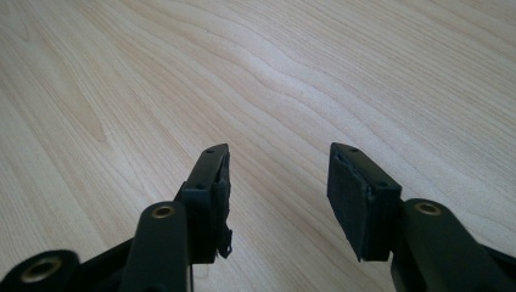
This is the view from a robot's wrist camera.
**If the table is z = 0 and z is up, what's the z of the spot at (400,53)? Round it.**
It's 0.00 m up.

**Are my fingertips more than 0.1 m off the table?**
no

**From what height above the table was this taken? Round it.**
It's 0.16 m up.

